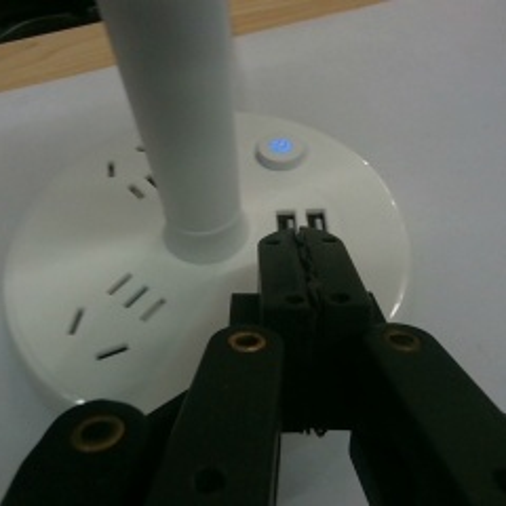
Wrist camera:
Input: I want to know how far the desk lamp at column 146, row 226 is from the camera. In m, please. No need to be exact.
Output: 0.13 m
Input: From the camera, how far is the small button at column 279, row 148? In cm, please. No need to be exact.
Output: 15 cm
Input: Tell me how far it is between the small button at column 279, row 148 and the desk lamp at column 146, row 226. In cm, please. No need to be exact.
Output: 5 cm
